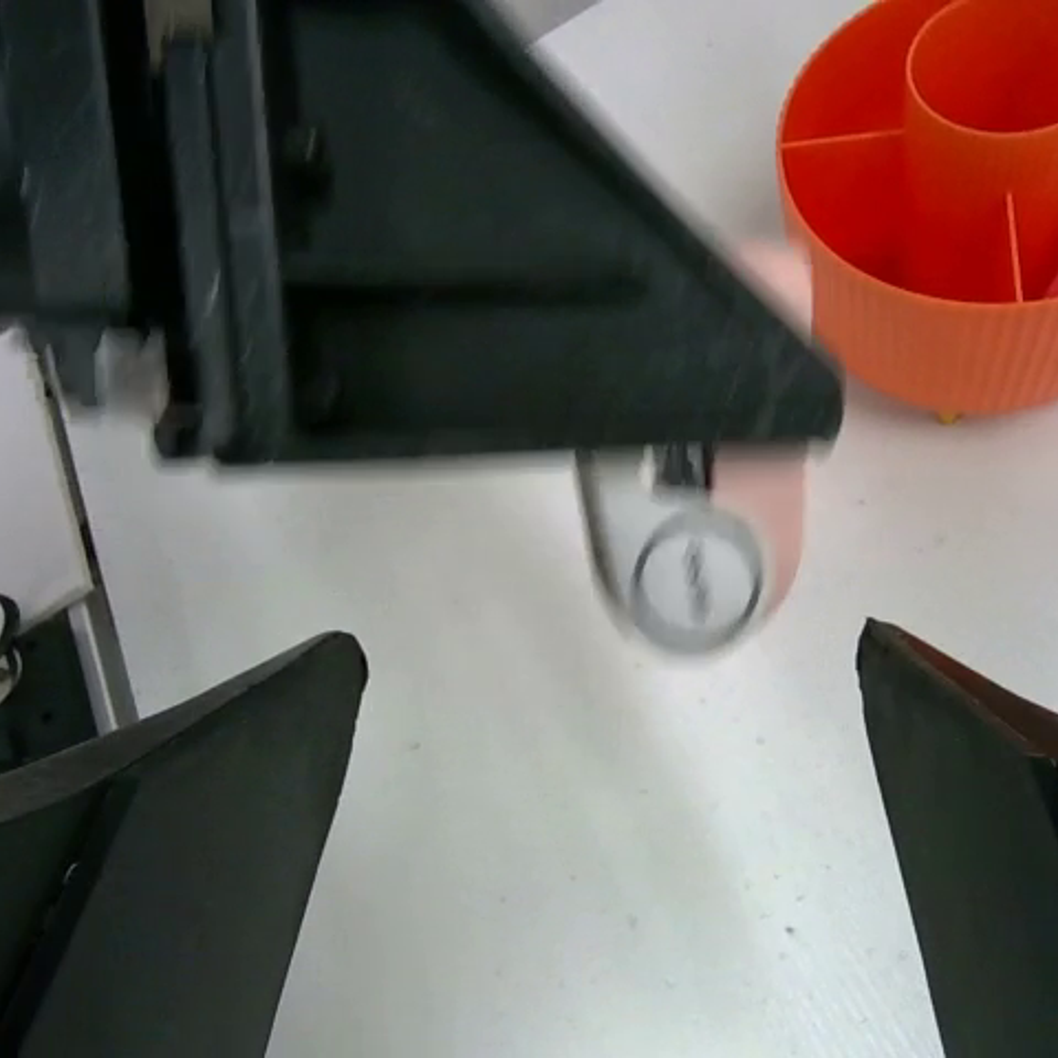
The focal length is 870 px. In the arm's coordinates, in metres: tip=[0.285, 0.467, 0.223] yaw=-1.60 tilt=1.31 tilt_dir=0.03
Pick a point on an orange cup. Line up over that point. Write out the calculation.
Orange cup: at (1015, 78)
Spot straight below the gripper: (742, 801)
Offset right in the image ≈ 0.119 m
Offset up in the image ≈ 0.216 m
Image right, in the arm's axes = (cos(yaw), sin(yaw)) = (cos(-1.60), sin(-1.60)) = (-0.029, -1.000)
Image up, in the arm's axes = (-sin(yaw), cos(yaw)) = (1.000, -0.029)
Move = offset right × image right + offset up × image up = 0.119 × (-0.029, -1.000) + 0.216 × (1.000, -0.029) = (0.213, -0.125) m
Goal = tip + move = (0.285, 0.467) + (0.213, -0.125) = (0.498, 0.342) m
Length of the move = √(0.213² + (-0.125)²) = 0.247 m
Lined up before moving (within 0.02 m)? 0.247 ≥ 0.02, so no
